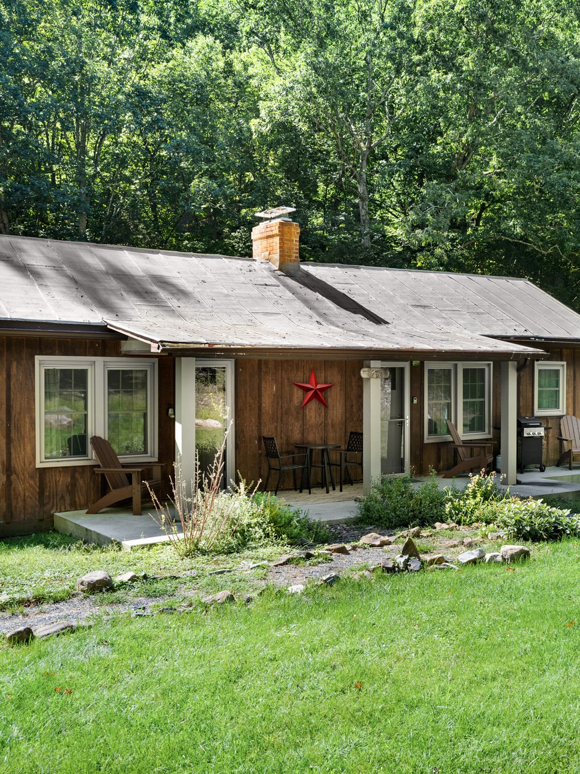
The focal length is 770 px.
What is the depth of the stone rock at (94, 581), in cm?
620.3
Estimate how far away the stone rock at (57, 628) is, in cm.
507.4
